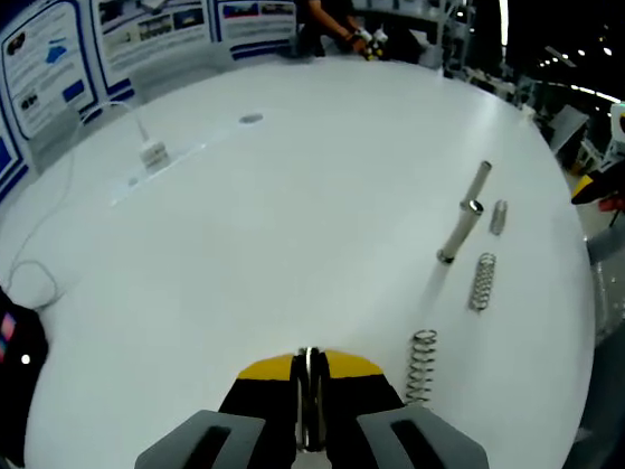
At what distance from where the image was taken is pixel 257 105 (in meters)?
0.401

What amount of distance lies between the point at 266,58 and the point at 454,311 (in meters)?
2.574

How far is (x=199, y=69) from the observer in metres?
0.678

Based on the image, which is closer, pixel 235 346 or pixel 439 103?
pixel 235 346

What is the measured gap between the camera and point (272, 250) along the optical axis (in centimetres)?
17.8

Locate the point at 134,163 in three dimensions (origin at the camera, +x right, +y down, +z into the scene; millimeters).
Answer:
(-274, -114, 281)

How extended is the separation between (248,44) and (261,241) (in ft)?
7.755

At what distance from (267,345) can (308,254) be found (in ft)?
0.238

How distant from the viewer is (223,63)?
73.3cm

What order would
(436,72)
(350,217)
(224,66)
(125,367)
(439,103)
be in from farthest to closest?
(436,72) > (224,66) > (439,103) > (350,217) > (125,367)

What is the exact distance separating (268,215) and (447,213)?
0.173 meters

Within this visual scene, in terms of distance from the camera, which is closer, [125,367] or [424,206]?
[125,367]

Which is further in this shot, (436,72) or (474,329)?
(436,72)

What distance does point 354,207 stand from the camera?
0.690 ft

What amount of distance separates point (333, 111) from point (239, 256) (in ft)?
1.053

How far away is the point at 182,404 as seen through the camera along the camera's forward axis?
9.9 cm

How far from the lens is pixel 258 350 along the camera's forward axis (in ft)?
0.420

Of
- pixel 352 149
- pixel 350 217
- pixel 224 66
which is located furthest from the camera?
pixel 224 66

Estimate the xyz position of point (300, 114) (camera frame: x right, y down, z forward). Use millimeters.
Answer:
(-19, -200, 360)

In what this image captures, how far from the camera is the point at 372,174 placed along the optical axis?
0.246 metres

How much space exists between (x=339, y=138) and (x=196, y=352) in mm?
292

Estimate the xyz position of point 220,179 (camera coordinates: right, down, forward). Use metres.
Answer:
(-0.098, -0.060, 0.238)

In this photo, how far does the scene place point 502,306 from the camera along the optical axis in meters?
0.142
